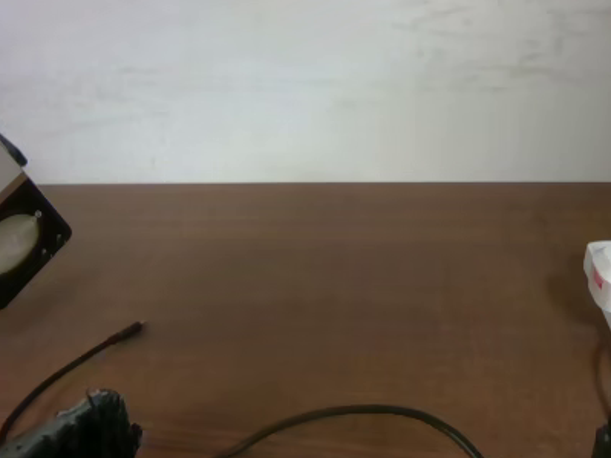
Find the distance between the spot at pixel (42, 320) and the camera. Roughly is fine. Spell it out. Forty-four centimetres
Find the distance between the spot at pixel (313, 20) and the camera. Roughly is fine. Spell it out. Fifty-five centimetres
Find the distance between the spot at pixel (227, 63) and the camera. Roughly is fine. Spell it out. Sixty centimetres
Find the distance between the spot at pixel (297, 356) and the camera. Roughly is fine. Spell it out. Thirty-six centimetres
